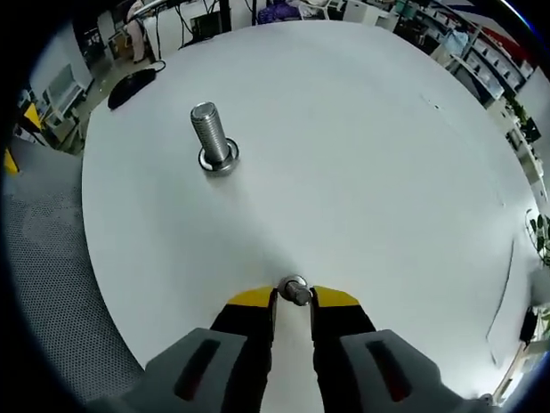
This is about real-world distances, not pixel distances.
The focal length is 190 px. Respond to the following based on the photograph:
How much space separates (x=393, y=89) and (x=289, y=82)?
18.4 cm

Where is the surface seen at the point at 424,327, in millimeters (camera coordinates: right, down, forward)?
(141, 118, 108)

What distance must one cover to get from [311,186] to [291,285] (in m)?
0.08

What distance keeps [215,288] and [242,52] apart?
36.6 cm

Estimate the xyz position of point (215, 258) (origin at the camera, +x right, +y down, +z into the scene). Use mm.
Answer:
(-46, 40, 136)

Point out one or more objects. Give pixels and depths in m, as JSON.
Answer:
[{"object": "round white table", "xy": [362, 144], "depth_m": 0.175}]

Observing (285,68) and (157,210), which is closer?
(157,210)

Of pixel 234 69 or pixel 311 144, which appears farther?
pixel 234 69

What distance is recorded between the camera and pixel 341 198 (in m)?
0.15

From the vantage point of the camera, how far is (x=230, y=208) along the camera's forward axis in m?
0.15

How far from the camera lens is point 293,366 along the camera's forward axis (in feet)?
0.35

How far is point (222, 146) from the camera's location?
0.14 m

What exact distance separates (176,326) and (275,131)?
0.20 metres

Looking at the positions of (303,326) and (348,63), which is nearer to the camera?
(303,326)

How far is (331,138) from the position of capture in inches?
6.94

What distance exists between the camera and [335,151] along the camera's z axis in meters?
0.17

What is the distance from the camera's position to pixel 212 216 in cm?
14.8

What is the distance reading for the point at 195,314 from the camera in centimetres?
12.0
